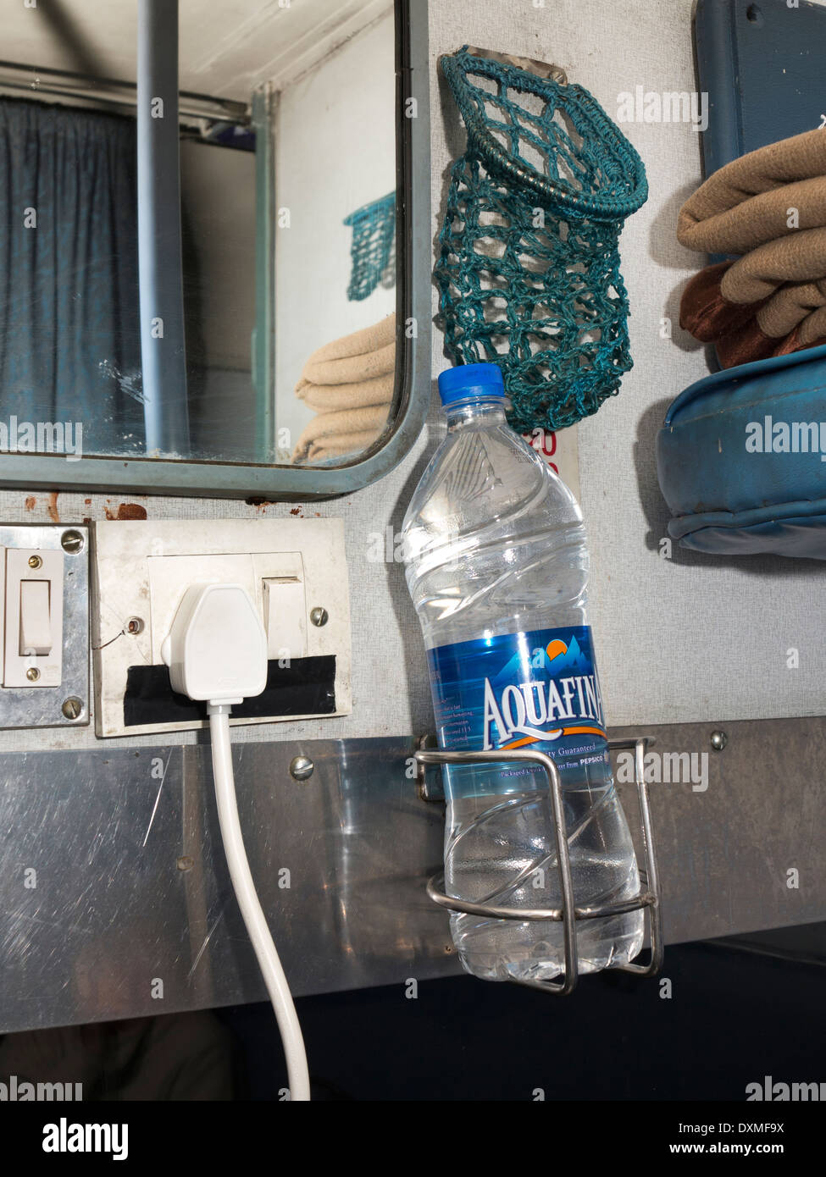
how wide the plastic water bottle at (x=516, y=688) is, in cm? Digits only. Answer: 8.1
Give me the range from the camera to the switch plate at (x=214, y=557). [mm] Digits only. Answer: 685
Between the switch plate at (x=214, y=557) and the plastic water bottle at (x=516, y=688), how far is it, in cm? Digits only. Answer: 16.6
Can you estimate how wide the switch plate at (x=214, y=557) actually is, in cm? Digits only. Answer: 12.8
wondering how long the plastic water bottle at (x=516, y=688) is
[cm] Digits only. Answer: 30.9
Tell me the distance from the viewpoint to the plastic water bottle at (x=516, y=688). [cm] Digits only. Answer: 64.3
